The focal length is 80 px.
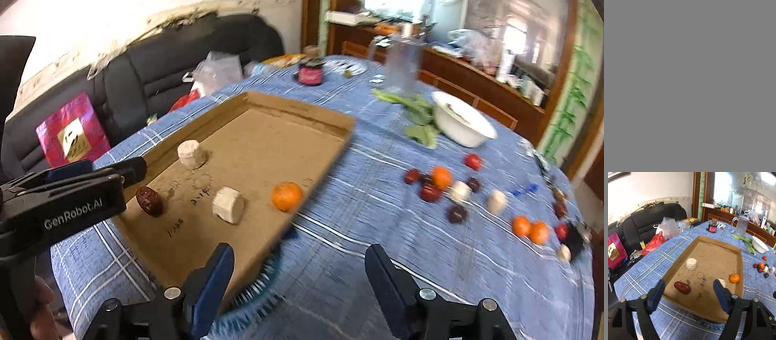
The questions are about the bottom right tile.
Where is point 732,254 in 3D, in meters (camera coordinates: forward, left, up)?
(0.334, -0.188, 0.008)

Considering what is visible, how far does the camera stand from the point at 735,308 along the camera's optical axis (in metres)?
0.051

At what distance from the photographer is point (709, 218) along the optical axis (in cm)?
121.3

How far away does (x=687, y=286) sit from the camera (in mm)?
189

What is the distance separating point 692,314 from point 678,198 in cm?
167.9

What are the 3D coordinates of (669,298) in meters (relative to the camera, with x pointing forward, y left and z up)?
(0.180, 0.057, -0.110)

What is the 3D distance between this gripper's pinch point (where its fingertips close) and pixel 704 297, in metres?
0.098

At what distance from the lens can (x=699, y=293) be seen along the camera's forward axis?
0.196 meters

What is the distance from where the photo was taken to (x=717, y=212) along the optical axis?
1026mm

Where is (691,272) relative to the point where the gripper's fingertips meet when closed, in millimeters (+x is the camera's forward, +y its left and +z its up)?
(120, -4, -12)

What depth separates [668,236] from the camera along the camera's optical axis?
76.2 cm

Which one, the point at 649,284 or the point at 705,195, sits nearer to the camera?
the point at 649,284

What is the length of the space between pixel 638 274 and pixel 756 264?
1.554ft

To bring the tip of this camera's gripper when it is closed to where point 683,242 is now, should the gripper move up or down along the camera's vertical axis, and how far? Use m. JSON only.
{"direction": "up", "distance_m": 0.102}

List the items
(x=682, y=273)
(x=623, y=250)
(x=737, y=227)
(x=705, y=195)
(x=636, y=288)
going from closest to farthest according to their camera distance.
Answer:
(x=636, y=288) → (x=682, y=273) → (x=737, y=227) → (x=623, y=250) → (x=705, y=195)

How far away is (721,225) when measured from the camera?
599mm

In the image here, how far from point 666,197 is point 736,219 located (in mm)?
1250

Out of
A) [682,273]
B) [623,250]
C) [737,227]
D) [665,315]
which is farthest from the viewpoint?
[623,250]

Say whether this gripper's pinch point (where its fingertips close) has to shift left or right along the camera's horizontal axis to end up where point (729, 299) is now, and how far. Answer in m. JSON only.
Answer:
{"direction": "right", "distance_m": 0.044}

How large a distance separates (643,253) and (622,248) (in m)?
0.296

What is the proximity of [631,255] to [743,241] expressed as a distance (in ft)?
3.577

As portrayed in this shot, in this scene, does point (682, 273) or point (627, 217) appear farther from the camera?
point (627, 217)

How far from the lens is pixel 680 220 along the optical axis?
1.223m

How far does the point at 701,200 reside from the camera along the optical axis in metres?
1.248

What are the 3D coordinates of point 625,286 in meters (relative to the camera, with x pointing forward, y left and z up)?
(0.162, 0.198, -0.091)

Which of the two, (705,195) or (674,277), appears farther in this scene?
(705,195)

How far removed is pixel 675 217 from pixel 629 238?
77.3cm
